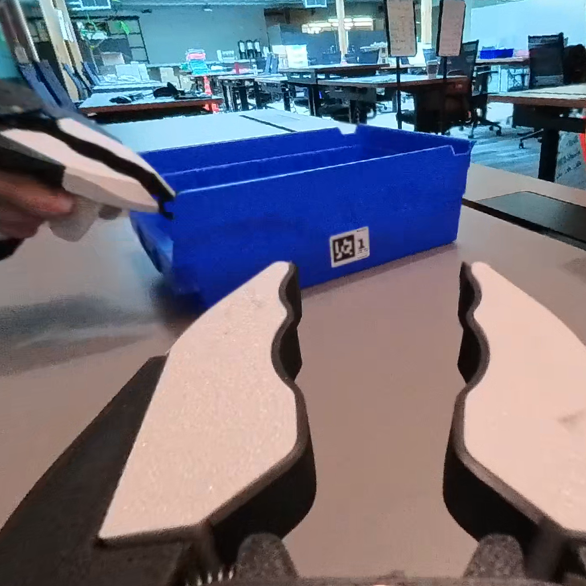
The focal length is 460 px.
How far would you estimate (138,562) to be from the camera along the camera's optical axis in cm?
6.3

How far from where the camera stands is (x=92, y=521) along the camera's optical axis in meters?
0.069

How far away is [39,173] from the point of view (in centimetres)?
32.2

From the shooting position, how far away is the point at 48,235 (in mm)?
644

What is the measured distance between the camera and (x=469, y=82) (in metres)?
3.438

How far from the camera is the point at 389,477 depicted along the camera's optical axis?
0.212 metres

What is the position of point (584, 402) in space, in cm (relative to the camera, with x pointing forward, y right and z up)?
(7.2, 5.2, -1.9)

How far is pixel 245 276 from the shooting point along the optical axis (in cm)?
38.0

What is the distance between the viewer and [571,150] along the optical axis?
2391 millimetres

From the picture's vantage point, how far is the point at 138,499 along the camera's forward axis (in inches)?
2.79
